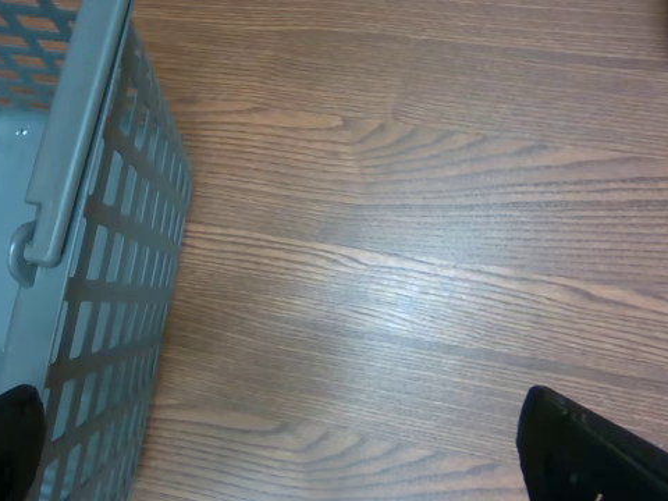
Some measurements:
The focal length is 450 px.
Question: Under 60cm from my fingertips to the grey basket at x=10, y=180? Yes or no?
Answer: Yes

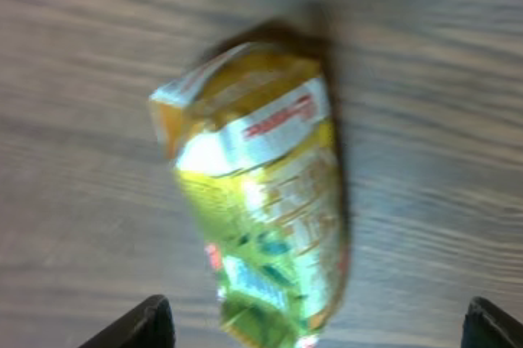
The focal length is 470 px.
Question: Under 10cm from my fingertips to the green packet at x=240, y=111? Yes or no?
Answer: Yes

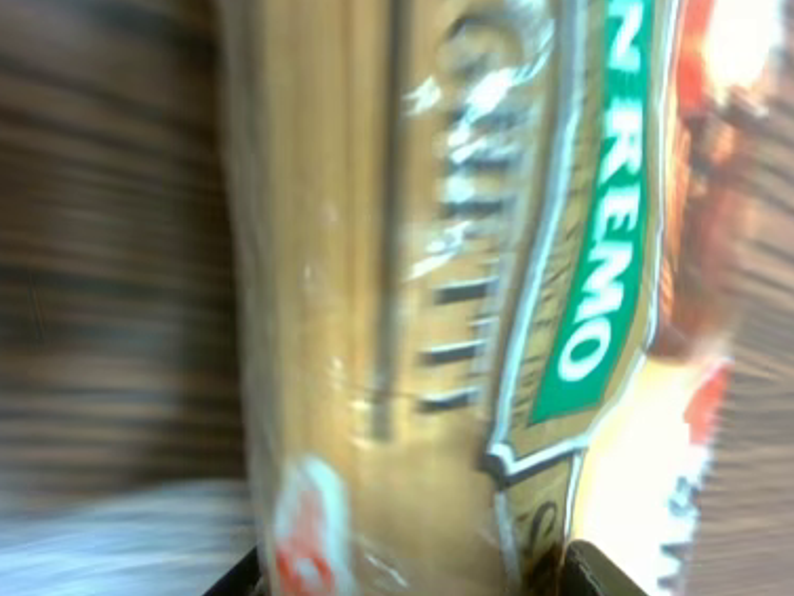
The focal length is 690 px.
Question: Under 1.6cm from my fingertips to the packet at x=420, y=323? Yes or no?
Answer: No

